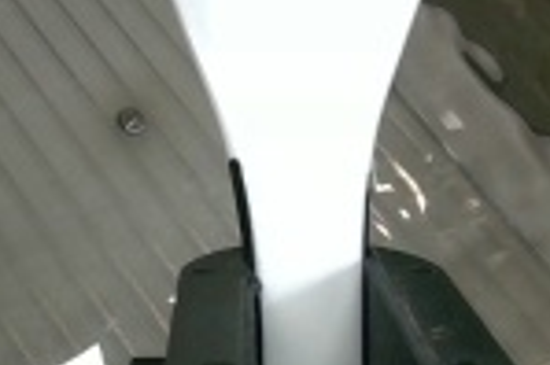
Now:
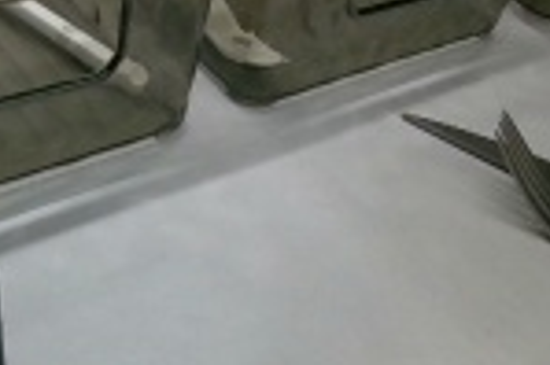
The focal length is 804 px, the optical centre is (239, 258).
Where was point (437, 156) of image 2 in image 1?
out of view
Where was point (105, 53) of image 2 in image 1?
out of view
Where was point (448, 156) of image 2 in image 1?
out of view
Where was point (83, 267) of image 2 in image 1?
out of view
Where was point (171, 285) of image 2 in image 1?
out of view
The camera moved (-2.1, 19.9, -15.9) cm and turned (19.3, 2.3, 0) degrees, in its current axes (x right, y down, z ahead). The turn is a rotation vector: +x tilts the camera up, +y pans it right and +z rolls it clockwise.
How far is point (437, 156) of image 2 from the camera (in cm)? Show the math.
In image 1: out of view, so can't triangulate
Depth ~ 28.8 cm
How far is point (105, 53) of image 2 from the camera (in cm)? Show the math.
In image 1: out of view, so can't triangulate
Depth ~ 26.4 cm
